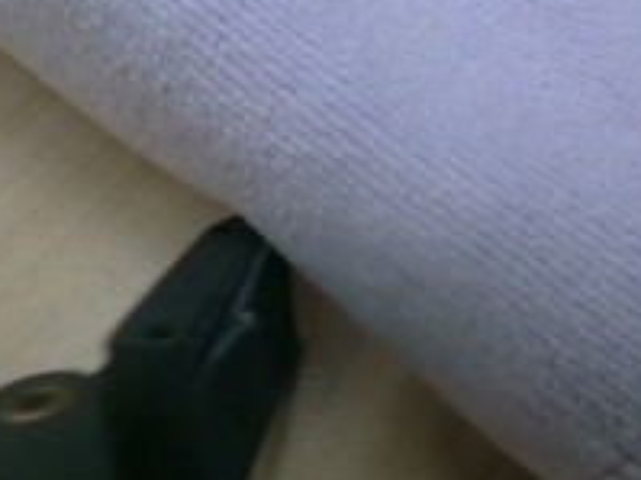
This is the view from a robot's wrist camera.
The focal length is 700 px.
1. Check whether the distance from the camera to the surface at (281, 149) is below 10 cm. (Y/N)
Y
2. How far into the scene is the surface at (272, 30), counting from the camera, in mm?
80 mm
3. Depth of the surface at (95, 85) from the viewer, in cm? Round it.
9 cm
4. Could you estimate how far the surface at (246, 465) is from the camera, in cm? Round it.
8 cm
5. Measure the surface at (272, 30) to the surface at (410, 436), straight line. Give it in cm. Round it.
6 cm
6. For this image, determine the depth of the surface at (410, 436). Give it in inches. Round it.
4 in
